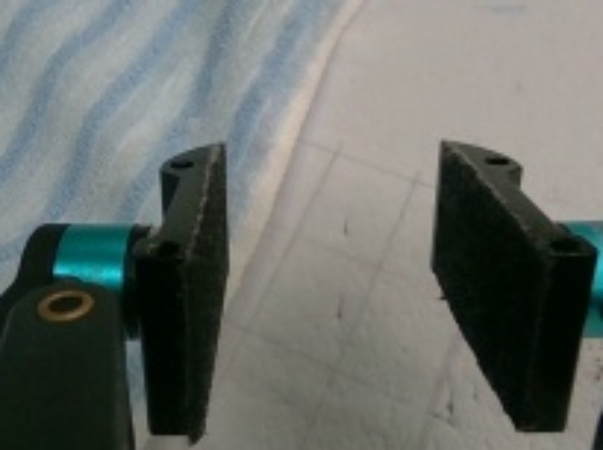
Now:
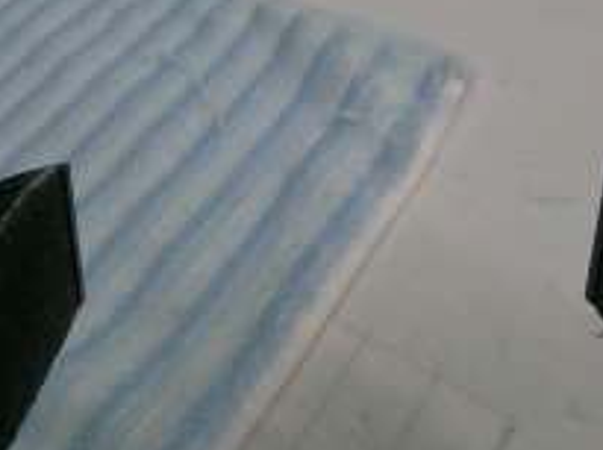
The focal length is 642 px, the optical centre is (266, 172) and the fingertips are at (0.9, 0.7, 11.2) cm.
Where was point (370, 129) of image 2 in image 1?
out of view
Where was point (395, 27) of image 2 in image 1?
out of view
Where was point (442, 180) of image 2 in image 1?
out of view
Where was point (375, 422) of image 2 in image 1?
[358, 233]
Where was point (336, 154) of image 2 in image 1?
[265, 0]
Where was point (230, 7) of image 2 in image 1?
out of view
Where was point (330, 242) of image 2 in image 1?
[271, 90]
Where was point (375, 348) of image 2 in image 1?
[347, 164]
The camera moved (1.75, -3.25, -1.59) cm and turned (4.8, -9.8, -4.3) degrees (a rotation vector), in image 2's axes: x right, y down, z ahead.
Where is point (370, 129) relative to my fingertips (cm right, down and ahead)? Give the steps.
Same point in image 1: out of view, so can't triangulate
Depth ≈ 21.0 cm
Right of the camera = (x - centre x) × depth / focal length = (370 - 266) × 21.0 / 642 = 3.4 cm
Down from the camera = (y - centre y) × depth / focal length = (129 - 172) × 21.0 / 642 = -1.4 cm
Offset = (right, down, depth) - fingertips = (3.4, -1.4, 21.0) - (0.9, 0.7, 11.2) = (2.5, -2.1, 9.8) cm
Between the fingers? no
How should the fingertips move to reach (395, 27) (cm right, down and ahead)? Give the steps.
Same point in image 1: out of view, so can't triangulate
Depth ≈ 23.8 cm
Right of the camera = (x - centre x) × depth / focal length = (395 - 266) × 23.8 / 642 = 4.8 cm
Down from the camera = (y - centre y) × depth / focal length = (27 - 172) × 23.8 / 642 = -5.4 cm
Offset = (right, down, depth) - fingertips = (4.8, -5.4, 23.8) - (0.9, 0.7, 11.2) = (3.9, -6.1, 12.6) cm
Between the fingers? no
